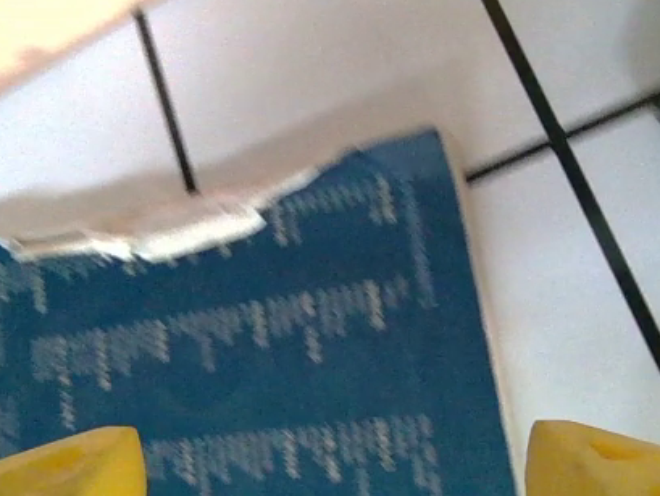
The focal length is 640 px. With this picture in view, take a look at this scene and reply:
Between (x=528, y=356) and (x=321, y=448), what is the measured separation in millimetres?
55

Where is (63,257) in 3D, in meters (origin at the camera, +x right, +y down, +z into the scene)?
(-0.080, 0.003, 0.190)

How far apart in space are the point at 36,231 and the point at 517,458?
0.162m

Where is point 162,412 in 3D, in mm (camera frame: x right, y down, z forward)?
(-46, 45, 176)

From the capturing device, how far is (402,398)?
0.508 ft

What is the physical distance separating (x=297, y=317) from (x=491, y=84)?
0.257 feet

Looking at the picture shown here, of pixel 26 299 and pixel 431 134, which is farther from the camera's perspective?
pixel 26 299

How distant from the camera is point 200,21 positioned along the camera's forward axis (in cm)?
19.7

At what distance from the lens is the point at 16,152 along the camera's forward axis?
0.709ft

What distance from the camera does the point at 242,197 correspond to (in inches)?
6.81

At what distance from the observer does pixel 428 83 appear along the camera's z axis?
0.170 meters

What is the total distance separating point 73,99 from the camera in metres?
0.210

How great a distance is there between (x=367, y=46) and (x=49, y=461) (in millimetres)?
136

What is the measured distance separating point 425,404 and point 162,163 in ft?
0.349

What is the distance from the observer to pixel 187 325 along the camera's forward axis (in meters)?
0.176

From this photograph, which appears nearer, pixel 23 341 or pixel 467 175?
pixel 467 175

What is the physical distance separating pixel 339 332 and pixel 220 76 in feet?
0.285

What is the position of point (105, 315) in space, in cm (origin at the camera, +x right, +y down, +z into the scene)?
(-6.5, 2.0, 18.4)

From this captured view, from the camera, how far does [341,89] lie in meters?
0.178

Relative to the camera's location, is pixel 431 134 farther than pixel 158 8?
No

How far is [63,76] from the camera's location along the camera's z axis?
213mm
